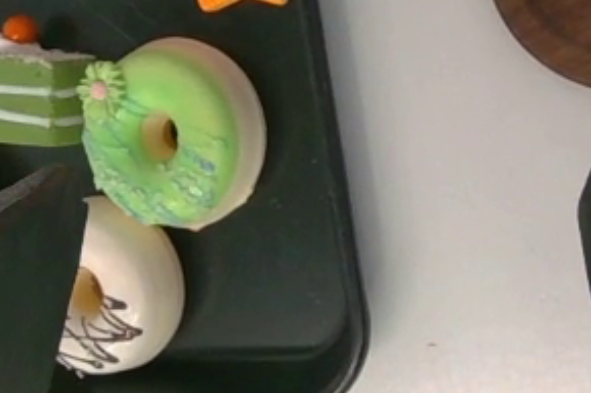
Two claims: the green cake slice at (1, 100) is to the left of the green doughnut at (174, 137), or the green cake slice at (1, 100) is to the right of the green doughnut at (174, 137), from the camera's view. Which direction appears in the false claim: right or left?
right
If the green cake slice at (1, 100) were nudged slightly to the left from the camera's view, would the green cake slice at (1, 100) and the green doughnut at (174, 137) end up further apart or closer together?
further apart
